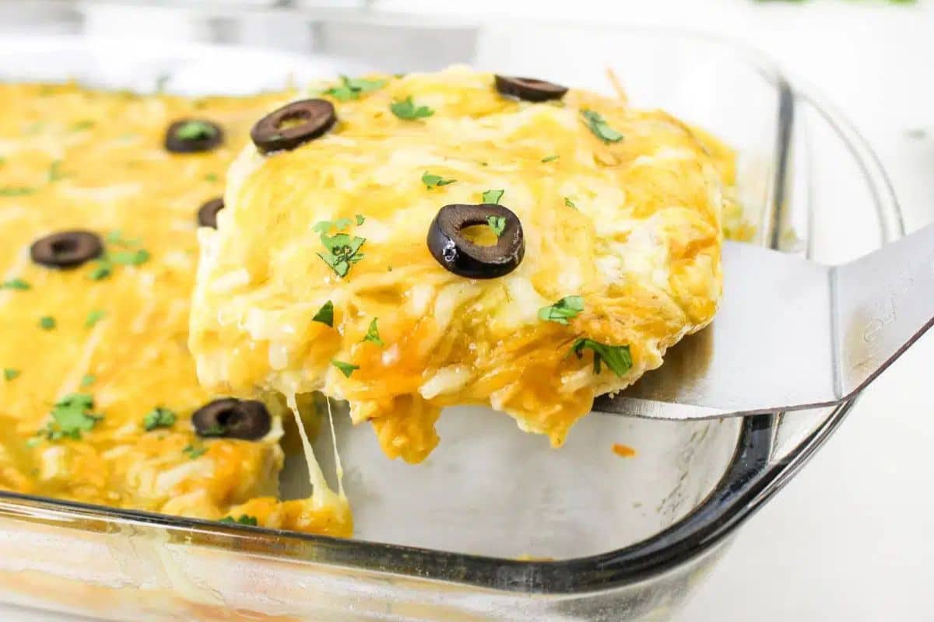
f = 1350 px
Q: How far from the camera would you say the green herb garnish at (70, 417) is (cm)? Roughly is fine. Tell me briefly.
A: From the viewpoint of this photo, the green herb garnish at (70, 417) is 26 cm away.
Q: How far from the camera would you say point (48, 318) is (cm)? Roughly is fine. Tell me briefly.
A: From the viewpoint of this photo, point (48, 318) is 28 cm away.
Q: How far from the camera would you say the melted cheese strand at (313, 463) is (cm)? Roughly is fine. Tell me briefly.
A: From the viewpoint of this photo, the melted cheese strand at (313, 463) is 25 cm away.
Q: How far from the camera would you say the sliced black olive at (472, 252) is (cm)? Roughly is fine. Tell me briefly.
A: From the viewpoint of this photo, the sliced black olive at (472, 252) is 21 cm away.
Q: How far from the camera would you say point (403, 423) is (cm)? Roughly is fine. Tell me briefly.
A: From the viewpoint of this photo, point (403, 423) is 21 cm away.
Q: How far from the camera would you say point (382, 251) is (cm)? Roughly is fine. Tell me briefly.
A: From the viewpoint of this photo, point (382, 251) is 21 cm away.
